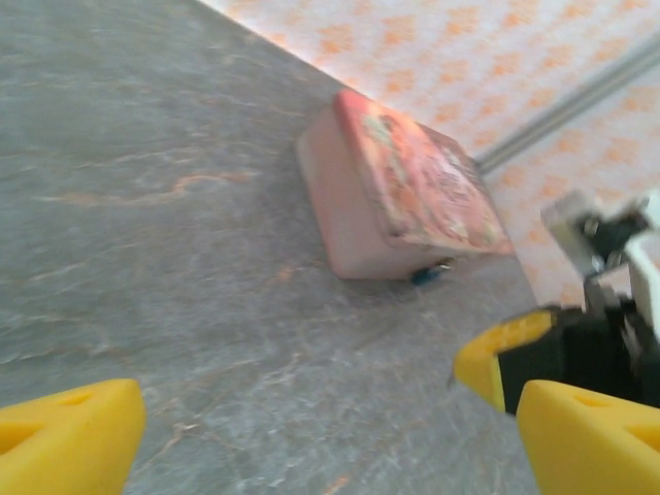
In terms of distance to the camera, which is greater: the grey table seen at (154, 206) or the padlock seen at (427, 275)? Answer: the padlock
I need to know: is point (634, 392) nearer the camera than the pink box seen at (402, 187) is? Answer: yes
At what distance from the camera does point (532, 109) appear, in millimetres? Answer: 808 millimetres
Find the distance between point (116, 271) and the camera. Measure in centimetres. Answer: 26.2 centimetres
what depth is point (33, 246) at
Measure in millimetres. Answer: 238 millimetres
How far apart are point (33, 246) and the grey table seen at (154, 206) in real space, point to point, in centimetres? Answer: 8.4 centimetres
